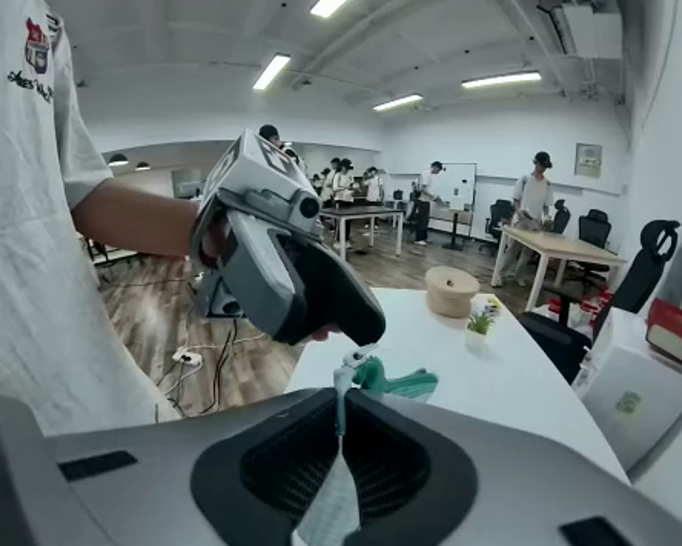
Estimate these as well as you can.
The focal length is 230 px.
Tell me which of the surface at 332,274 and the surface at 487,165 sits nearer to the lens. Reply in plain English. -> The surface at 332,274.
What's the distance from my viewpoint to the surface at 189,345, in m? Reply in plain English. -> 1.67 m from the camera.
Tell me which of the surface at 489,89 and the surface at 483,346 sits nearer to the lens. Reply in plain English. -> The surface at 483,346 sits closer.
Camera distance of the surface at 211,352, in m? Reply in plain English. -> Its depth is about 1.62 m.
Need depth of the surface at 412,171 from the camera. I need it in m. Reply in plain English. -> Depth: 5.72 m.
